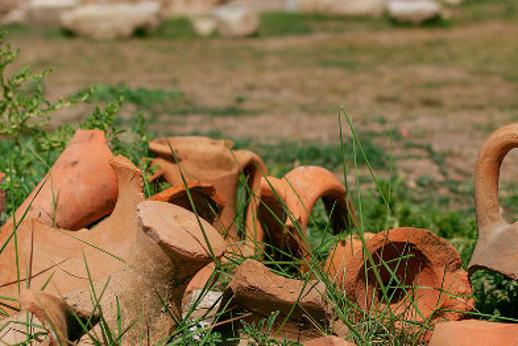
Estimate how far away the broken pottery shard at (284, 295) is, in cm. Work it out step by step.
Edge pixels: (227, 285), (330, 321)
Physical size ≈ 31.9 cm
Size in the image = sqrt((330 - 227)^2 + (321 - 285)^2) = 109 px
Focal length ≈ 830 px
Depth = focal length * physical size / size in the image = 830 * 31.9 / 109 = 242.9 cm
